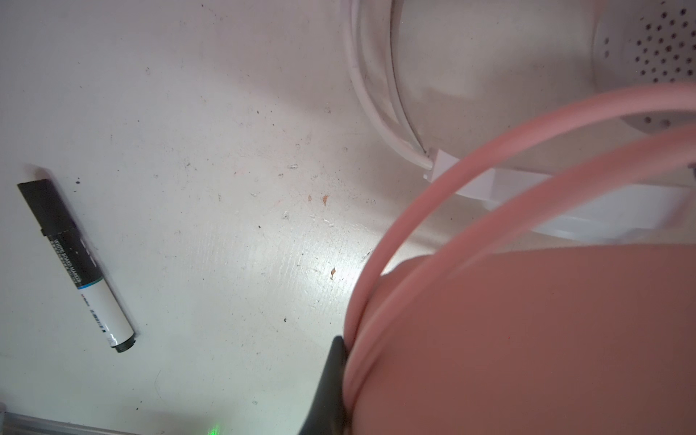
Q: Depth of the surface at column 371, row 165 from the viewer?
A: The surface at column 371, row 165 is at a depth of 7.6 inches.
Q: depth check: the surface at column 75, row 79 beyond the surface at column 197, row 395?
A: nope
Q: how far away is the surface at column 197, row 395 from the surface at column 217, row 353
A: The direct distance between the surface at column 217, row 353 and the surface at column 197, row 395 works out to 2.3 inches.
Q: The surface at column 207, row 306: how much farther than the surface at column 477, row 108?
A: Measured from the camera, the surface at column 207, row 306 sits behind the surface at column 477, row 108 by 1.5 inches.
